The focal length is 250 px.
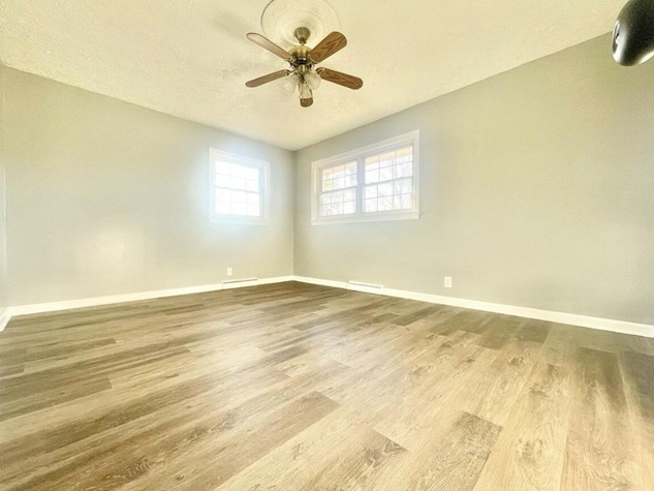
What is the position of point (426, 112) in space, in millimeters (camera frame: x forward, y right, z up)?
(3235, 1296, 1740)

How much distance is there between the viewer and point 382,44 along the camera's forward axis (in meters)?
2.29

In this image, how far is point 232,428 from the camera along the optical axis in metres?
1.00

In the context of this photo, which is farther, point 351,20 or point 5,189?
point 5,189

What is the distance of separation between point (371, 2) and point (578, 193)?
242 centimetres

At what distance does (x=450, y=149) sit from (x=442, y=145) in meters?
0.12

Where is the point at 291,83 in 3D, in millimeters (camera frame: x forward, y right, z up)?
(2306, -326, 1507)

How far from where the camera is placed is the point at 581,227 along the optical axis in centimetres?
225

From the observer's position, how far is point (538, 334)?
205 centimetres

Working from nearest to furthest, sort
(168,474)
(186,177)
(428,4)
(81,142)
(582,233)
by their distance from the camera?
(168,474), (428,4), (582,233), (81,142), (186,177)

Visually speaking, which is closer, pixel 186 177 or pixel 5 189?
pixel 5 189

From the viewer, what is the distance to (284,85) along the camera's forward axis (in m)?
2.34

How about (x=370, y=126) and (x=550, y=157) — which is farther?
(x=370, y=126)

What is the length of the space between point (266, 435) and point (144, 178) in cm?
365

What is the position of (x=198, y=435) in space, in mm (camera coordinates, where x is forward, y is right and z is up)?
(960, -495, -735)

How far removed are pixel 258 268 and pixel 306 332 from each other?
9.01 ft

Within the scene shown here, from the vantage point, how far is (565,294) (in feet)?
7.62

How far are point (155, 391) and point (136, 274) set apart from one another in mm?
2660

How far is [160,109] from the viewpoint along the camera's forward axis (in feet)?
11.1

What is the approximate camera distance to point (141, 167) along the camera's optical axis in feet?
10.9

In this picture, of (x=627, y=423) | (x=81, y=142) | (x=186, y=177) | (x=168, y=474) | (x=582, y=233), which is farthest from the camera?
(x=186, y=177)

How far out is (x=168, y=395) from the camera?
122cm

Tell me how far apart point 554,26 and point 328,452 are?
11.3ft
